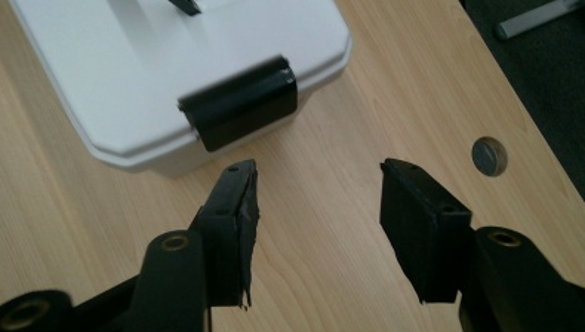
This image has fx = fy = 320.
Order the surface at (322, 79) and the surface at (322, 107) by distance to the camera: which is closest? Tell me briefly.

Looks like the surface at (322, 79).

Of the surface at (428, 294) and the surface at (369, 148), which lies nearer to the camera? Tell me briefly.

the surface at (428, 294)

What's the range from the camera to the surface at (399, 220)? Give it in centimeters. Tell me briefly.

Looks like 8.7 cm.

